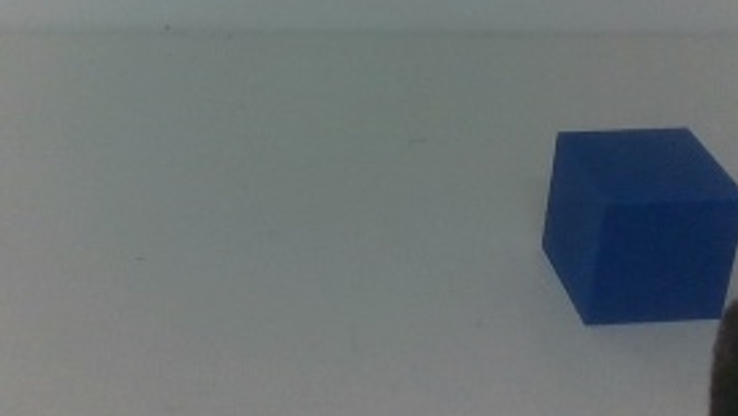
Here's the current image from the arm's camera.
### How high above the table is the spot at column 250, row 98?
Approximately 0.000 m

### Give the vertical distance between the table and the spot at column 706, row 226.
Approximately 0.043 m

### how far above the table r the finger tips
Approximately 0.187 m

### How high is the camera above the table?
Approximately 0.269 m

